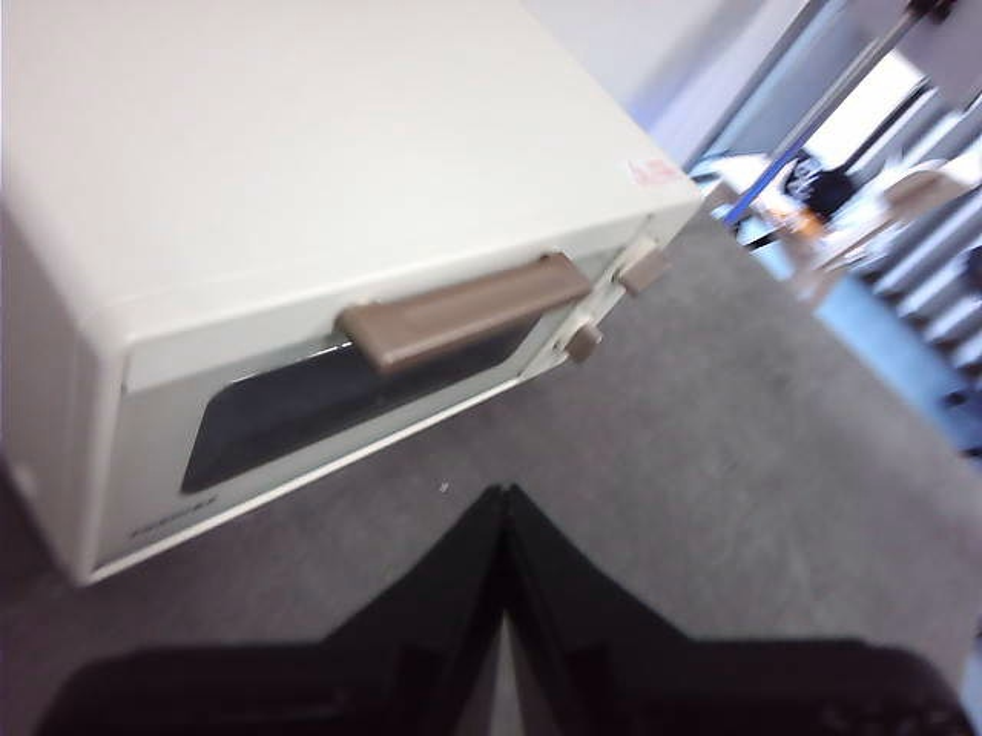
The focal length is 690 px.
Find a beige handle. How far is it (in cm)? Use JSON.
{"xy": [459, 312], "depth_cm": 28.0}
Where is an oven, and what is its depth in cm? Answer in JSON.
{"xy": [306, 229], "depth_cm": 24.8}
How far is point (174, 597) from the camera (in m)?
0.354
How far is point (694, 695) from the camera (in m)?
0.052
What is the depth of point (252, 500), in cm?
36.7
